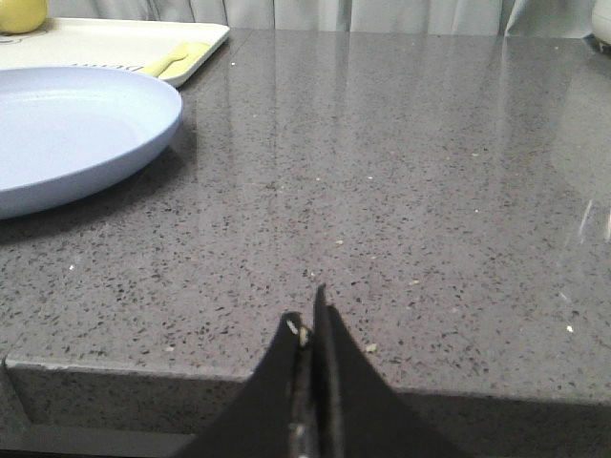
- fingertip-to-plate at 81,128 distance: 314 millimetres
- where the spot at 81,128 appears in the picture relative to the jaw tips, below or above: above
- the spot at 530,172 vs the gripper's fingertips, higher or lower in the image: higher
